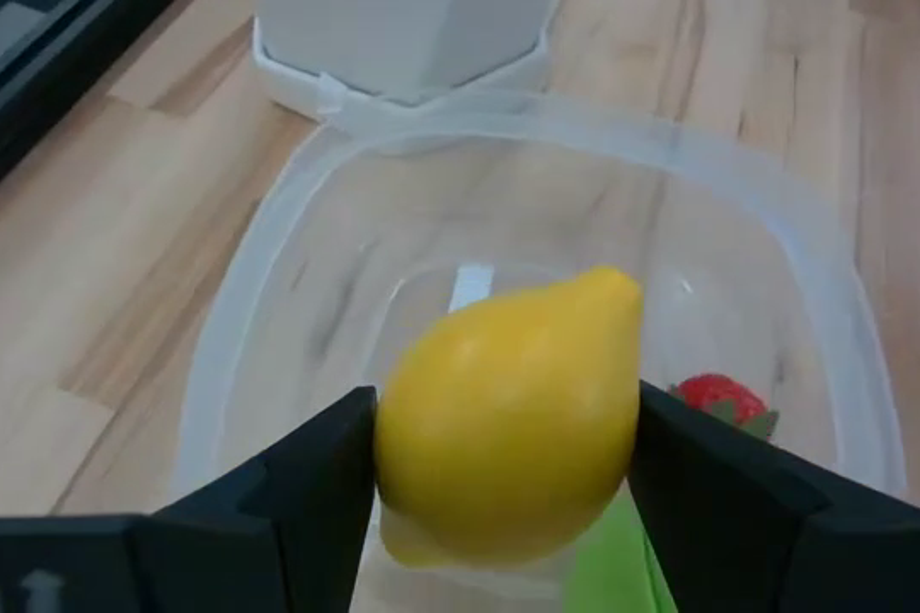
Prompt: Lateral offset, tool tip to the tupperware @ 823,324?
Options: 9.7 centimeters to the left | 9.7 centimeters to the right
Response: 9.7 centimeters to the right

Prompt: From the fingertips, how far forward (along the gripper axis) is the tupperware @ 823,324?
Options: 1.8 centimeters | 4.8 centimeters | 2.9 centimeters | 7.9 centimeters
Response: 4.8 centimeters

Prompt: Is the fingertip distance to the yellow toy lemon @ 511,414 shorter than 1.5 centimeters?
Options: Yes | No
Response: No

